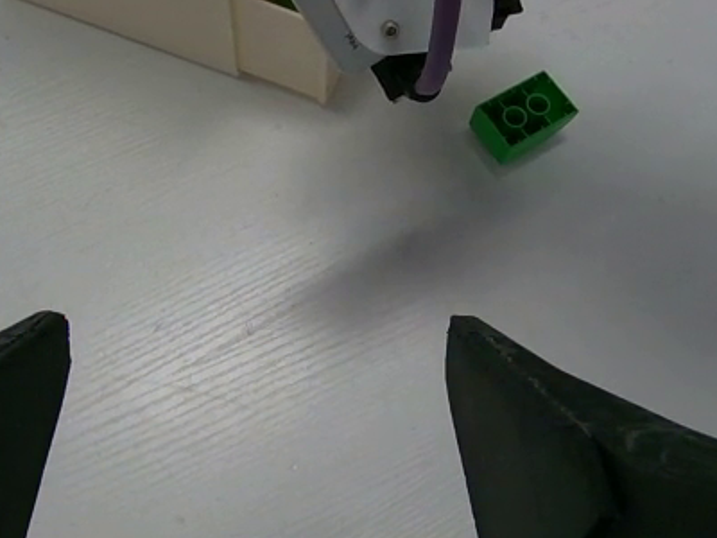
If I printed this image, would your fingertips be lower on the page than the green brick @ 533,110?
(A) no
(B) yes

B

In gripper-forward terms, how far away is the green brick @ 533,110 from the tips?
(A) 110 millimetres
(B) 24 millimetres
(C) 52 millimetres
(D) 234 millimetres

D

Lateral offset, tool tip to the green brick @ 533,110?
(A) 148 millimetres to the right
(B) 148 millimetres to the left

A

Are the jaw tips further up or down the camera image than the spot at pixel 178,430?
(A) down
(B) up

B

